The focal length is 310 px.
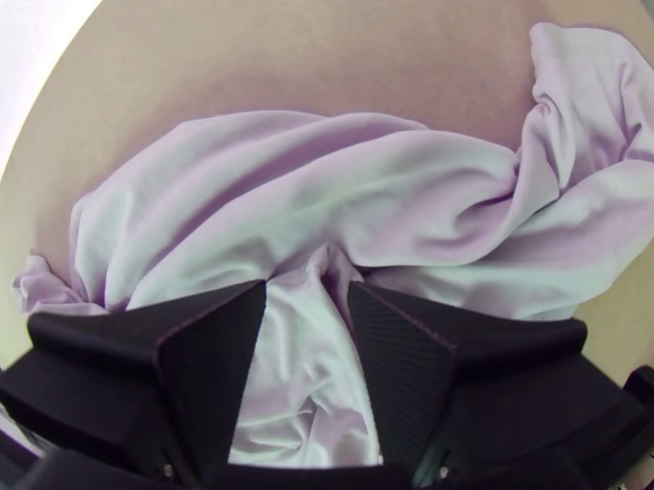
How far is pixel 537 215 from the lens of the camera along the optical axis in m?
0.131

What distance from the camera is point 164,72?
0.161m

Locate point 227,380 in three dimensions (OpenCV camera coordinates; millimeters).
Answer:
(-27, 39, 79)

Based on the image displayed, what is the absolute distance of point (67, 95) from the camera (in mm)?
176

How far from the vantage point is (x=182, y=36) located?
0.502 feet

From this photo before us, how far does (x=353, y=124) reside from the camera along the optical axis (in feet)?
0.446

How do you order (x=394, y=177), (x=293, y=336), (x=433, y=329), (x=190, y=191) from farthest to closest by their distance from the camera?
(x=293, y=336) > (x=190, y=191) > (x=394, y=177) > (x=433, y=329)

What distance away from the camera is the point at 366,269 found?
14.1 cm

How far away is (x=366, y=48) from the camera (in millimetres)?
144

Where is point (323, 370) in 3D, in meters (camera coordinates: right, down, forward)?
(-0.001, 0.073, 0.171)

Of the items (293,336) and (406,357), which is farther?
(293,336)

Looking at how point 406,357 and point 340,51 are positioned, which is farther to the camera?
point 340,51

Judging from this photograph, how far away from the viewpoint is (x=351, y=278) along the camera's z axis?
0.457 ft

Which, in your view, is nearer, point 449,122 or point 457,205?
point 457,205

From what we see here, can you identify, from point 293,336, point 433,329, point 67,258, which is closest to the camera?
point 433,329

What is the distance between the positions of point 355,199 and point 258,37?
11.5 cm

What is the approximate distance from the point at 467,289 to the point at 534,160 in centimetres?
7.0

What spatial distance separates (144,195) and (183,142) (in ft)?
0.124

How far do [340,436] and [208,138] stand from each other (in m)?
0.190

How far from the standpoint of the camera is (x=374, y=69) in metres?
0.146

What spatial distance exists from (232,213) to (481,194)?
11.1cm

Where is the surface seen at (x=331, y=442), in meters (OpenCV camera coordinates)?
(0.005, 0.127, 0.171)

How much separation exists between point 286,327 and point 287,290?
2.6 centimetres
